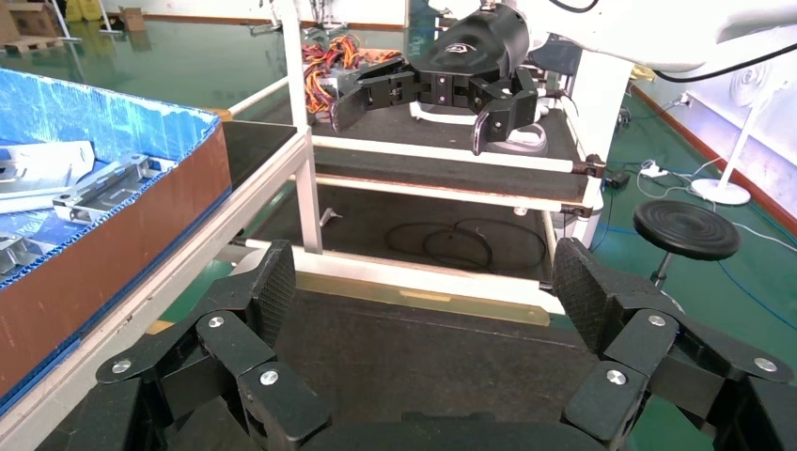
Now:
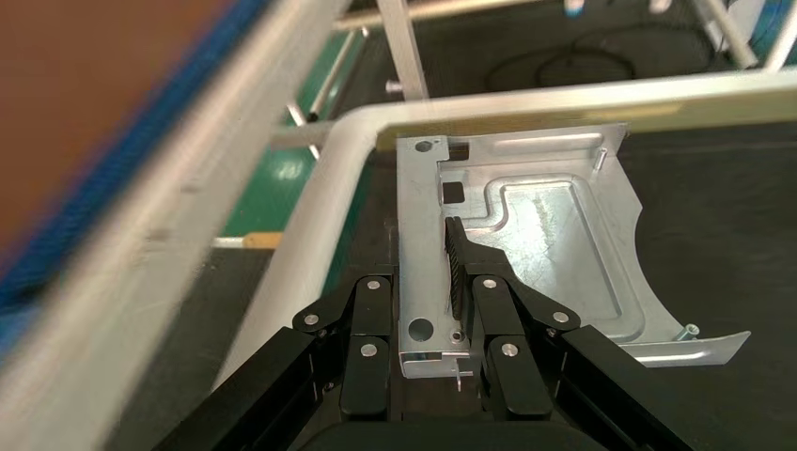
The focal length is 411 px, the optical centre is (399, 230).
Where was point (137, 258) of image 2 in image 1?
[119, 327]
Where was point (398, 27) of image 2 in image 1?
[306, 196]
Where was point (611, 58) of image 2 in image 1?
[479, 242]
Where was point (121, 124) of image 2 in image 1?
[137, 273]
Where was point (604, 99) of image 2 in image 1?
[418, 282]
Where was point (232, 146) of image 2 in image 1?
[175, 280]
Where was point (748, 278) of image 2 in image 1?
[437, 401]
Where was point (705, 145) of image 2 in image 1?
[450, 324]
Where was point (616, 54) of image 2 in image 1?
[483, 239]
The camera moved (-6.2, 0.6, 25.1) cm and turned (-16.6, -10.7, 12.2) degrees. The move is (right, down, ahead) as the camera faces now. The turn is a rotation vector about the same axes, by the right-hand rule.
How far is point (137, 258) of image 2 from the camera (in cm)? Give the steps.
Match in image 1: (119, 327)
Lens distortion: small
Without the rotation = (119, 327) rotated by (16.6, 10.7, -12.2) degrees = (239, 245)
Shift in x = 239 − 137 = 102 px
Pixels from centre = 239 − 399 = -160 px
Depth = (focal length × move right − pixels from centre × move ahead) / shift = (411 × (-6.2) − (-160) × 25.1) / 102 = (-2548.2 − (-4016)) / 102 = 1467.8 / 102 = 14.4 cm
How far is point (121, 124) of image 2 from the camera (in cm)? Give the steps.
Match in image 1: (137, 273)
Lens distortion: small
Without the rotation = (137, 273) rotated by (16.6, 10.7, -12.2) degrees = (236, 197)
Shift in x = 236 − 121 = 115 px
Pixels from centre = 236 − 399 = -163 px
Depth = (focal length × move right − pixels from centre × move ahead) / shift = (411 × (-6.2) − (-163) × 25.1) / 115 = (-2548.2 − (-4091.3)) / 115 = 1543.1 / 115 = 13.4 cm
